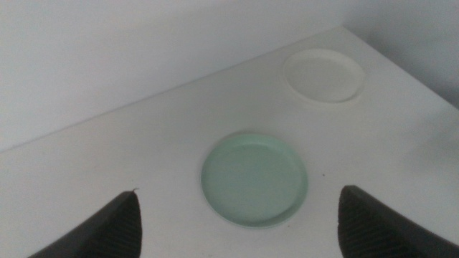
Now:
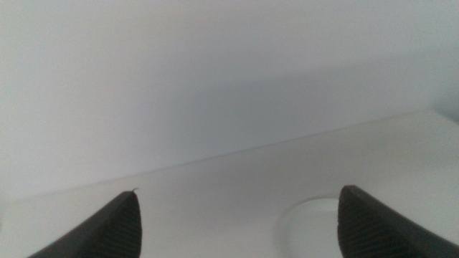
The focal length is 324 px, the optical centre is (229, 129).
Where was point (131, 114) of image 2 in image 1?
[31, 72]
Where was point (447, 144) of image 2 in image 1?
[353, 65]
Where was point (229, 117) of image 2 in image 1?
[144, 61]
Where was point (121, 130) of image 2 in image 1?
[24, 90]
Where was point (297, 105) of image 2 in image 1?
[214, 41]
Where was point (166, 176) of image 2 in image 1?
[87, 130]
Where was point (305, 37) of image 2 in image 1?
out of view
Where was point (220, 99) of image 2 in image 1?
[131, 44]
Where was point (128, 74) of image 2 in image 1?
[15, 30]
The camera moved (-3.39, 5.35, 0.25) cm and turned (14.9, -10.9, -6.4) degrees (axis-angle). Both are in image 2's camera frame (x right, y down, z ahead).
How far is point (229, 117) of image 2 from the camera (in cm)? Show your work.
Same point in image 1: (144, 61)
Lens distortion: small
Corrected for the turn = (144, 61) rotated by (-14.9, 10.9, 6.4) degrees = (212, 142)
Parallax in y = 142 − 117 = 25 px
Pixels from centre = 142 − 129 = 13 px
Depth = (focal length × move down − pixels from centre × move ahead) / parallax = (324 × 5.35 − 13 × 0.25) / 25 = (1733.4 − 3.25) / 25 = 1730.15 / 25 = 69.2 cm
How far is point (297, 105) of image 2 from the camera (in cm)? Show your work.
Same point in image 1: (214, 41)
Lens distortion: small
Corrected for the turn = (214, 41) rotated by (-14.9, 10.9, 6.4) degrees = (281, 129)
Parallax in y = 129 − 105 = 24 px
Pixels from centre = 129 − 129 = 0 px
Depth = (focal length × move down − pixels from centre × move ahead) / parallax = (324 × 5.35 − 0 × 0.25) / 24 = (1733.4 − 0) / 24 = 1733.4 / 24 = 72.2 cm
